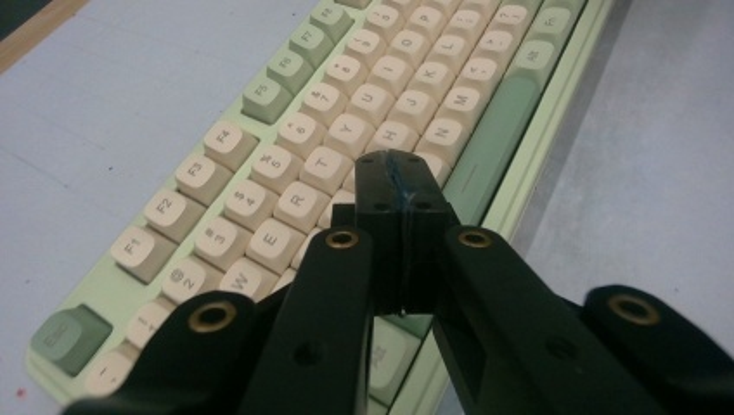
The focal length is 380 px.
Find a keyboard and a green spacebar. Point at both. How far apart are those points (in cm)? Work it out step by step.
Keyboard: pixel (437, 78), depth ≈ 16.7 cm
Green spacebar: pixel (473, 185), depth ≈ 14.0 cm
Offset across the image ≈ 5.0 cm
Depth offset = 16.7 - 14.0 = 2.7 cm
Distance = sqrt(offset across the image^2 + depth offset^2) = sqrt(5.0^2 + 2.7^2) = 5.7 cm
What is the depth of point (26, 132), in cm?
25.3
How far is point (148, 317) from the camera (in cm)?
13.2
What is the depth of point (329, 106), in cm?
16.6
